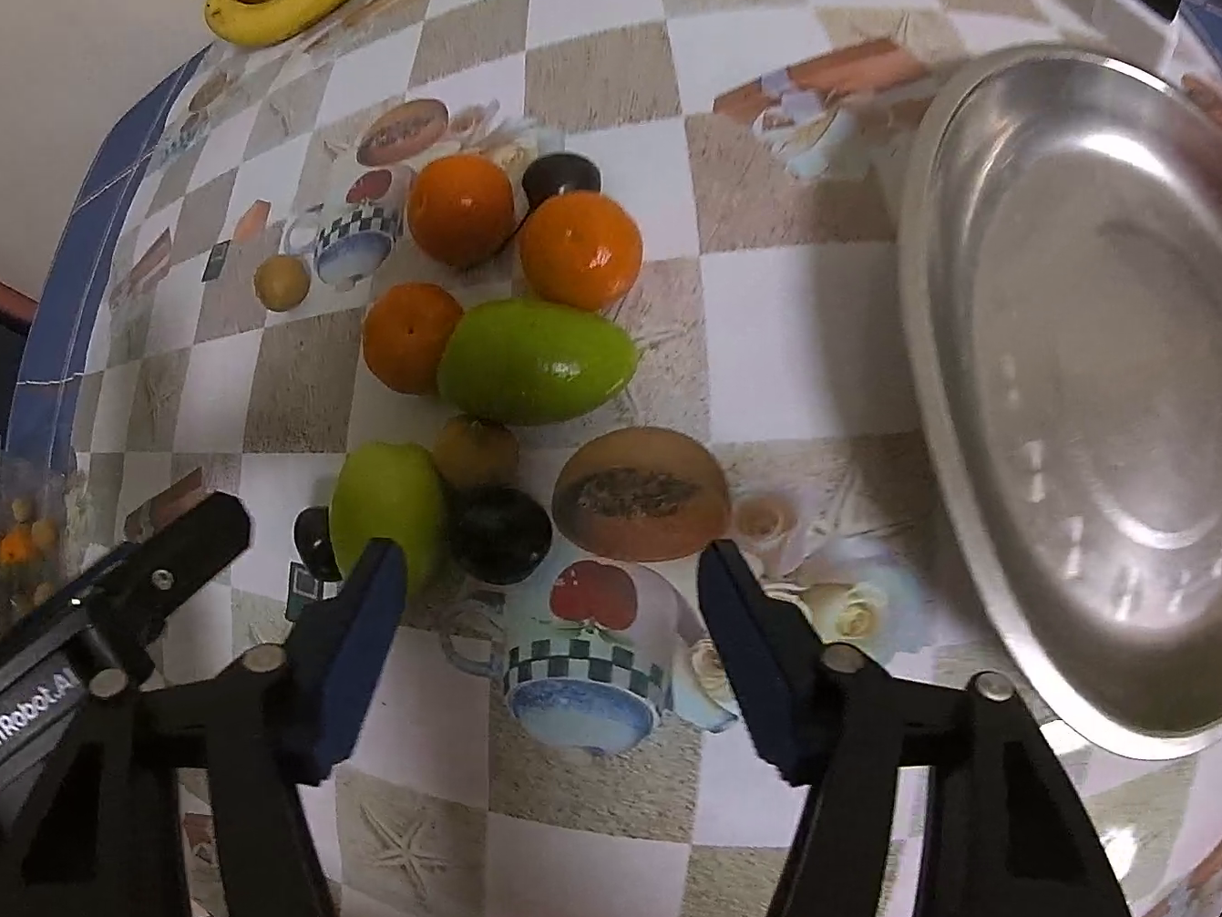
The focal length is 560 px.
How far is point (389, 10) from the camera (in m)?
0.283
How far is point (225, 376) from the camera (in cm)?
24.7
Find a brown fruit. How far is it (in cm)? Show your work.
Location: (470, 451)
Endpoints: (432, 452), (518, 452)
Apparent size = 518 − 432 = 86 px
Actual size ≈ 2.6 cm
Depth = focal length × actual size / apparent size = 560 × 2.6 / 86 = 16.9 cm
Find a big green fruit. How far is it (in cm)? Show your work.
Location: (521, 360)
Endpoints: (447, 347), (627, 382)
Apparent size = √((627 − 447)² + (382 − 347)²) = 183 px
Actual size ≈ 5.1 cm
Depth = focal length × actual size / apparent size = 560 × 5.1 / 183 = 15.6 cm
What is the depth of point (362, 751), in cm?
17.0
